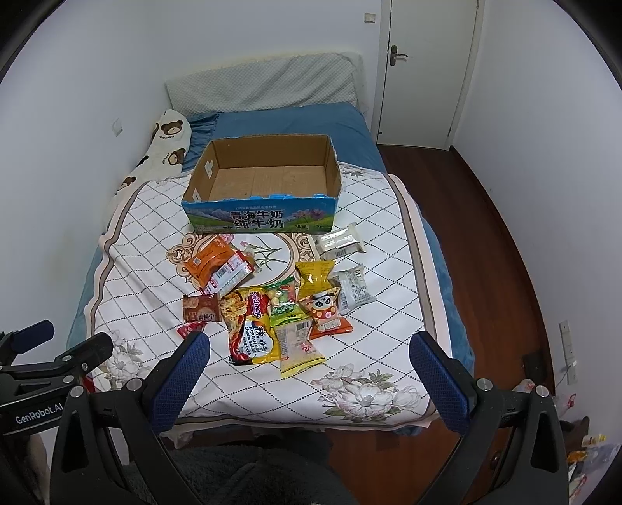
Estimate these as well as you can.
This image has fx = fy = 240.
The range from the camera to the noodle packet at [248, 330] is 18.1 in.
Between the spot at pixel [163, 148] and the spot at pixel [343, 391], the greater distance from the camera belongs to the spot at pixel [163, 148].
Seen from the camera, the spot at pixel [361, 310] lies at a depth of 19.3 in.
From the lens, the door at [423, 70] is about 51.5 in away.
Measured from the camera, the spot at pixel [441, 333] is 17.4 in away.
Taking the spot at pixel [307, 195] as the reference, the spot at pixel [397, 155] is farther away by 51.7 in.
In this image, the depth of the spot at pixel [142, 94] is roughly 40.4 in.
